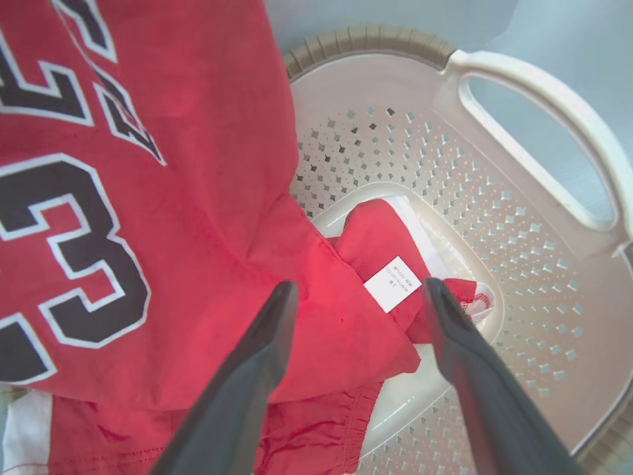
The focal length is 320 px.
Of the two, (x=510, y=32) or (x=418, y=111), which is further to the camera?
(x=510, y=32)

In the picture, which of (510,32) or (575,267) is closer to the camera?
(575,267)

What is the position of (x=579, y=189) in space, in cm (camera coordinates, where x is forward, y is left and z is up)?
(22.9, -20.8, 3.9)

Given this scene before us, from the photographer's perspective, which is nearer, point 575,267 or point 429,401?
point 575,267

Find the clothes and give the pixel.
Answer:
(199,164)

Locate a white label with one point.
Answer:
[392, 284]

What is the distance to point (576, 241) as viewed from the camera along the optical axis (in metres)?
0.131

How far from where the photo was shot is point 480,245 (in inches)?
8.19

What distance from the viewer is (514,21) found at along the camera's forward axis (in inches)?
10.20

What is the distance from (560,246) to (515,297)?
0.211ft

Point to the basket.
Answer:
(515, 251)

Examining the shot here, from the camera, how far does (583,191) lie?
229mm

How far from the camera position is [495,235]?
187mm

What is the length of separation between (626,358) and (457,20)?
27.6 cm

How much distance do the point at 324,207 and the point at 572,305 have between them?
0.542 ft

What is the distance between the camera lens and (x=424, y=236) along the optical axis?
8.54 inches

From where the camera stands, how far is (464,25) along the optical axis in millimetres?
257

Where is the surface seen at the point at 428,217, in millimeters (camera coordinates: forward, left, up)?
(226, -82, 15)

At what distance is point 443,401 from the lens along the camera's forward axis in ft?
0.651
